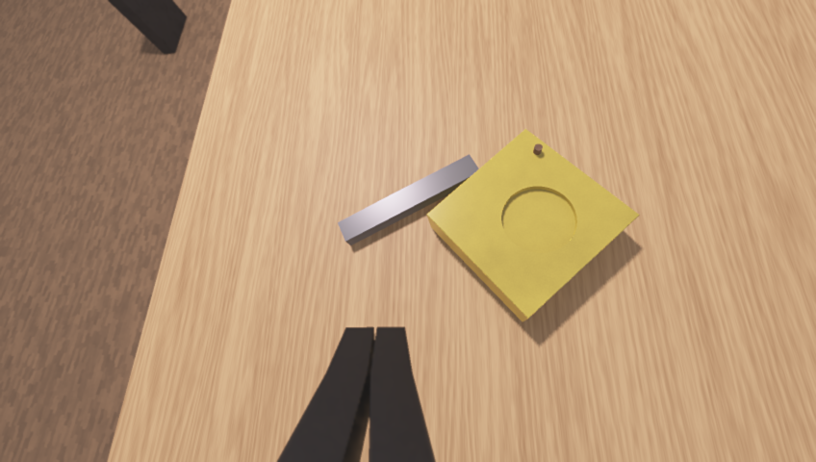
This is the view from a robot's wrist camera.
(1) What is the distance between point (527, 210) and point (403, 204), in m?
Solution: 0.10m
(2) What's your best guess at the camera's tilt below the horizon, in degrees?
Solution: 68°
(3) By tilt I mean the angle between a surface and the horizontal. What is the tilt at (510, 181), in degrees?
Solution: 0°
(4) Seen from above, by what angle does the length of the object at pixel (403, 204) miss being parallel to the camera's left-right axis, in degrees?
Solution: 25°
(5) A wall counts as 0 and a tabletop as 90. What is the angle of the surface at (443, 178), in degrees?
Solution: 90°
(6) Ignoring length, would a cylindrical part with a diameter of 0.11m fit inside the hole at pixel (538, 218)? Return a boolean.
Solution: false
